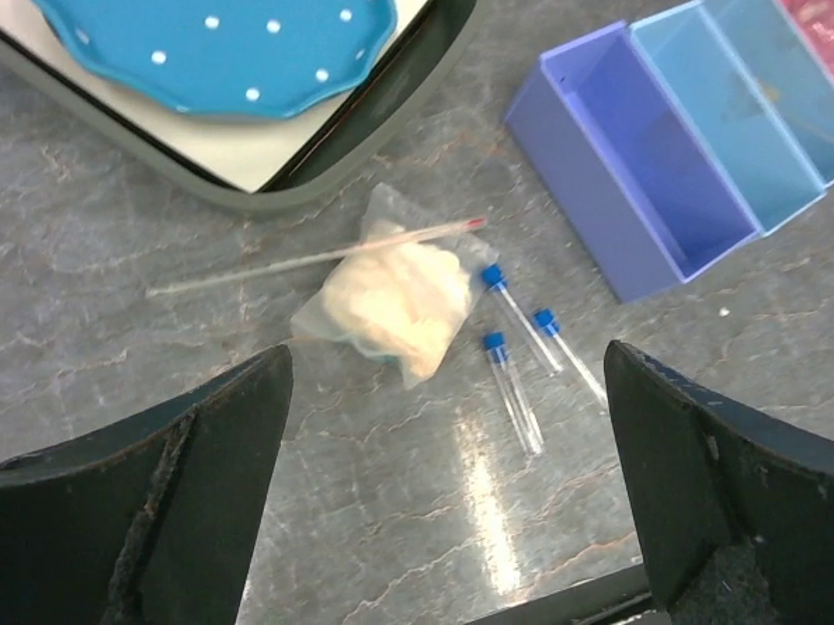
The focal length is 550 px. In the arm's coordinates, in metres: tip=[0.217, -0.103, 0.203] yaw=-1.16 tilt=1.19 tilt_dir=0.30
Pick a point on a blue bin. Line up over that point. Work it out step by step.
Blue bin: pixel (725, 106)
Spot straight below the gripper: (368, 412)
Error right in the picture ≈ 0.251 m
Error up in the picture ≈ 0.225 m
Picture right, in the arm's axes = (cos(yaw), sin(yaw)) = (cos(-1.16), sin(-1.16)) = (0.399, -0.917)
Picture up, in the arm's axes = (-sin(yaw), cos(yaw)) = (0.917, 0.399)
Move = error right × picture right + error up × picture up = 0.251 × (0.399, -0.917) + 0.225 × (0.917, 0.399) = (0.306, -0.140) m
New position = tip + move = (0.217, -0.103) + (0.306, -0.140) = (0.523, -0.243) m
Length of the move = √(0.306² + (-0.140)²) = 0.337 m
Lined up before moving (within 0.02 m)? 0.337 ≥ 0.02, so no
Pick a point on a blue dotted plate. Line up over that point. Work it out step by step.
Blue dotted plate: pixel (264, 34)
Spot straight below the gripper: (368, 412)
Error right in the picture ≈ -0.076 m
Error up in the picture ≈ 0.211 m
Picture right, in the arm's axes = (cos(yaw), sin(yaw)) = (cos(-1.16), sin(-1.16)) = (0.399, -0.917)
Picture up, in the arm's axes = (-sin(yaw), cos(yaw)) = (0.917, 0.399)
Move = error right × picture right + error up × picture up = -0.076 × (0.399, -0.917) + 0.211 × (0.917, 0.399) = (0.163, 0.154) m
New position = tip + move = (0.217, -0.103) + (0.163, 0.154) = (0.380, 0.051) m
Length of the move = √(0.163² + 0.154²) = 0.224 m
Lined up before moving (within 0.02 m)? 0.224 ≥ 0.02, so no
